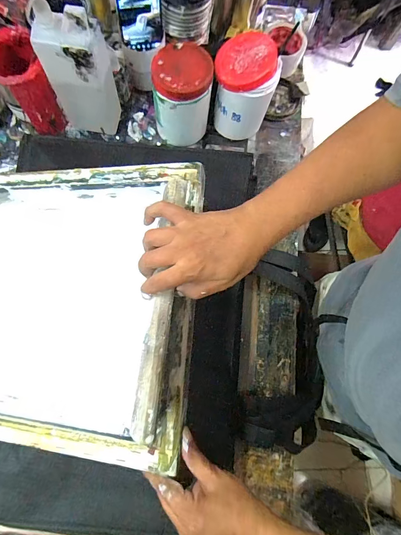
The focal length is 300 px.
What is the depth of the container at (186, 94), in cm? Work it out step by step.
Endpoints: (182, 43), (182, 146)
Physical span ≈ 18.9 cm
Span in pixels = 146 - 43 = 103 px
Depth = focal length * physical span / span in pixels = 300 * 18.9 / 103 = 55.0 cm
